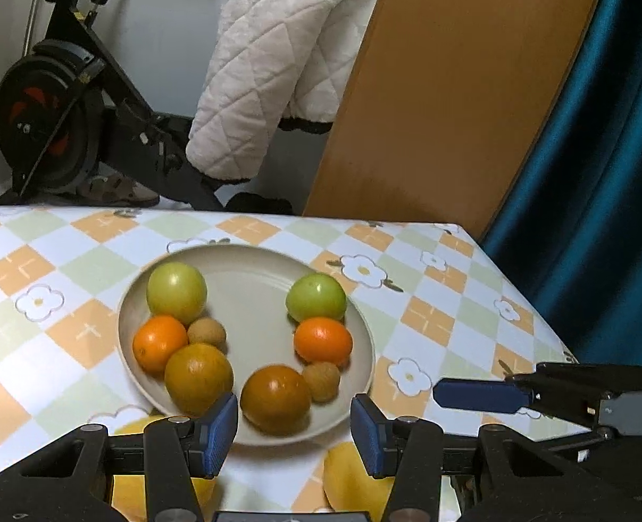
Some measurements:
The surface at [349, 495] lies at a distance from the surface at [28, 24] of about 160.8 cm.
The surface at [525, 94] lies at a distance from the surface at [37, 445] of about 71.5 cm.
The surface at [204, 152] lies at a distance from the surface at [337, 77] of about 30.1 cm.
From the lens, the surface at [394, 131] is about 59.9 cm away.
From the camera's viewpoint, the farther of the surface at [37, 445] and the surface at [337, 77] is the surface at [337, 77].
